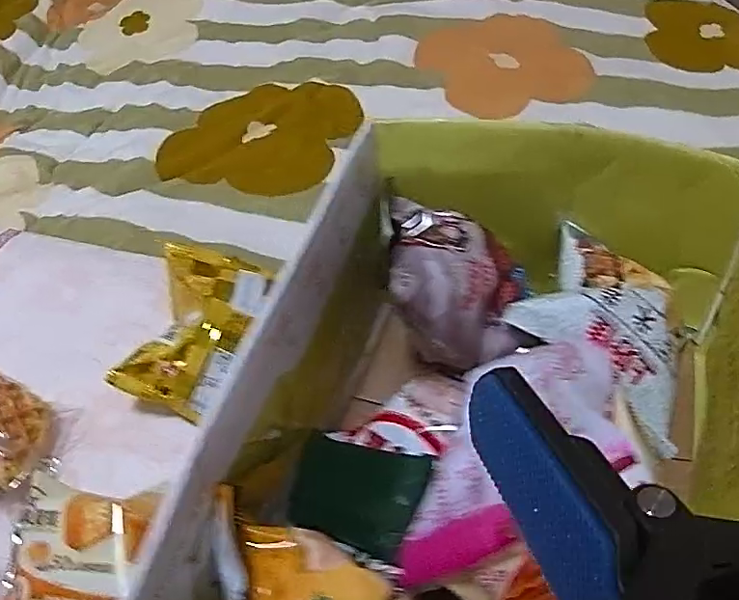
Prompt: I need to know which of the cracker bag located at 5,425 and the orange-and-white packet located at 72,551 is farther from the camera.
Response: The cracker bag.

Prompt: When you look at this photo, can you tell me which of the two, point 384,310 or point 312,172, is positioned farther away from the camera that took it?
Response: Point 312,172.

Prompt: What depth does the camera see the green box located at 555,150 at? No need to be exact.
Response: ~33cm.

Prompt: Give me the range from the camera to the gold packet located at 193,334. No need to be exact.
Response: ~35cm.

Prompt: Check whether the distance from the camera to point 74,562 is below 20cm.
Response: No.

Prompt: What is the distance between the camera and point 91,568? No need to be exact.
Response: ~25cm.

